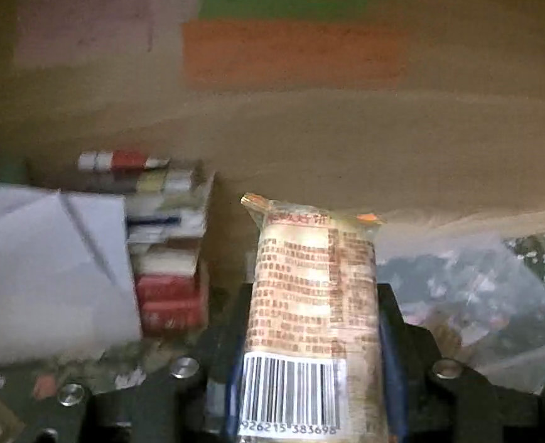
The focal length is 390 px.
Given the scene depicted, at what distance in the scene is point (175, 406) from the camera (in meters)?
0.070

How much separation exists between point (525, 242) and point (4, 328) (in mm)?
584

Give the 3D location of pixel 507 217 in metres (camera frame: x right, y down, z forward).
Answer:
(0.305, -0.002, 0.438)

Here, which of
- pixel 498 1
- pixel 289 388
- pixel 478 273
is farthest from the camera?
pixel 478 273

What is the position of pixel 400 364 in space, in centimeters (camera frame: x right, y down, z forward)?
(2.9, 3.3, 8.1)

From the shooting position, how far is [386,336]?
92 mm

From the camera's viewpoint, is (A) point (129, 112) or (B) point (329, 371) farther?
(A) point (129, 112)

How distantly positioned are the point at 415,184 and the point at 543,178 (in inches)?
7.73

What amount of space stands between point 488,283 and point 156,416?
0.372m

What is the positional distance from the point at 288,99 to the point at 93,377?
284 millimetres

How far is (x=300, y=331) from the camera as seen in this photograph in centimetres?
9.3

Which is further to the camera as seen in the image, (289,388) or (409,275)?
(409,275)

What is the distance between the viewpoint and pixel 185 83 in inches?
12.66

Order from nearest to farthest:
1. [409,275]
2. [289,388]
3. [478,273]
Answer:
1. [289,388]
2. [478,273]
3. [409,275]

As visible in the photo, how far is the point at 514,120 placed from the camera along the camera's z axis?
0.367 metres

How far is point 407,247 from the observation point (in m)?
0.423

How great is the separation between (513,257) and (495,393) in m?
0.312

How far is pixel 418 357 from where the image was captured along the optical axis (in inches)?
3.26

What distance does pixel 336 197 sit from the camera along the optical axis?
398 millimetres

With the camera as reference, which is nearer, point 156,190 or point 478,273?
point 156,190

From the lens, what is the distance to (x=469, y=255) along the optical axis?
1.284 ft

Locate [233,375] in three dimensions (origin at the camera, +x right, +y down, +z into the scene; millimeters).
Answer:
(-9, 35, 82)

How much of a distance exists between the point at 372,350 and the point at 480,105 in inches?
14.29
